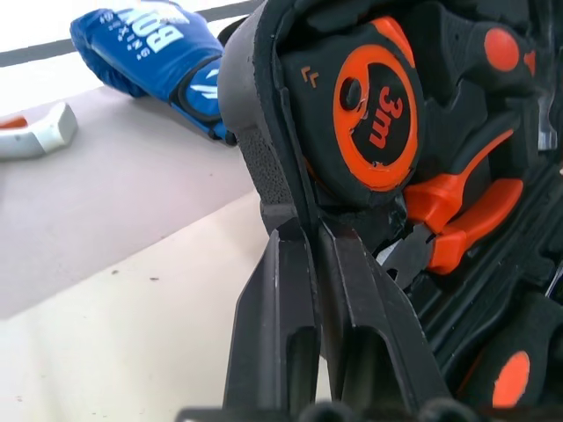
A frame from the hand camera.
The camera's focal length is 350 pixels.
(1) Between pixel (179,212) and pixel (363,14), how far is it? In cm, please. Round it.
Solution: 19 centimetres
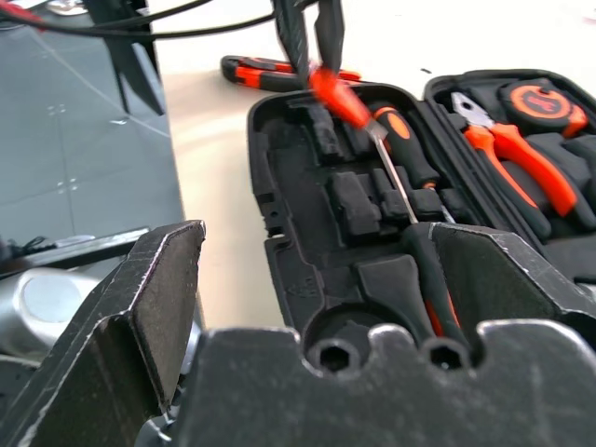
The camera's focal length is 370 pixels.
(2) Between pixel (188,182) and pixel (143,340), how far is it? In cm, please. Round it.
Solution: 22 centimetres
